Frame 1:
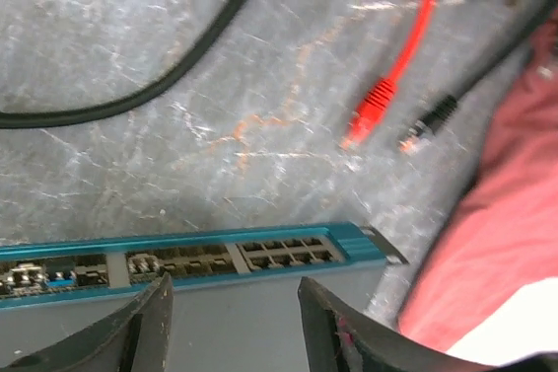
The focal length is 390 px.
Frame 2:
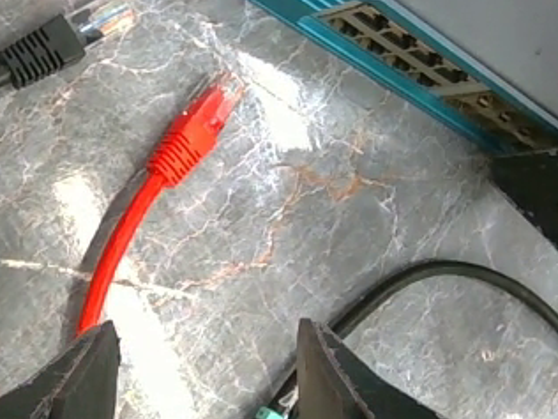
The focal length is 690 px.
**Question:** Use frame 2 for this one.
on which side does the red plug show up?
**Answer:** Left

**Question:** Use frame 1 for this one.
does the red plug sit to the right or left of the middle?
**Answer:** Right

